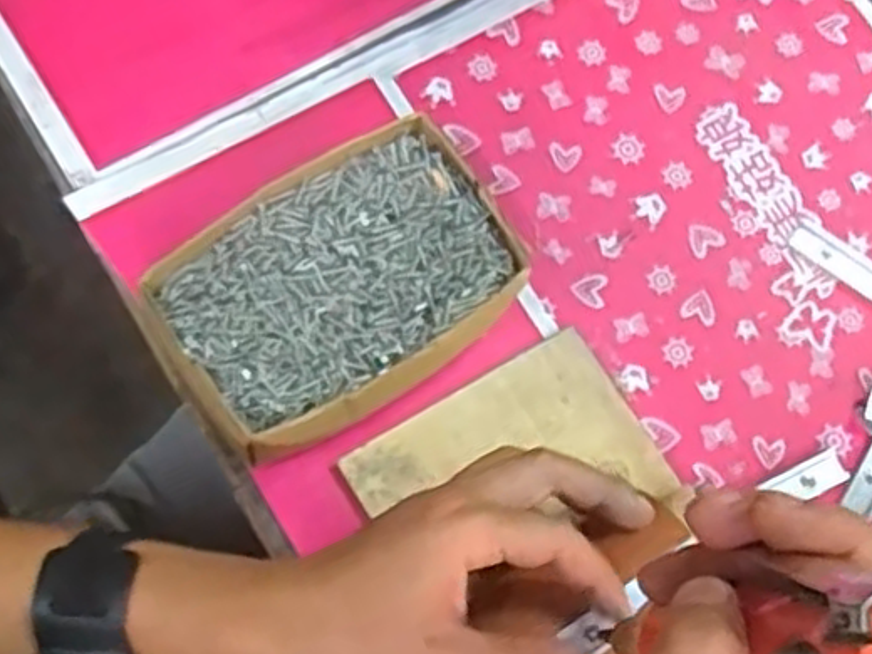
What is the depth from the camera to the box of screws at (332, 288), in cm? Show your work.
Edge pixels: (182, 390), (483, 190)
Physical size across the view ≈ 18.5 cm
Apparent size = sqrt((483 - 182)^2 + (390 - 190)^2) = 361 px
Focal length ≈ 1040 px
Depth = focal length * physical size / apparent size = 1040 * 18.5 / 361 = 53.3 cm
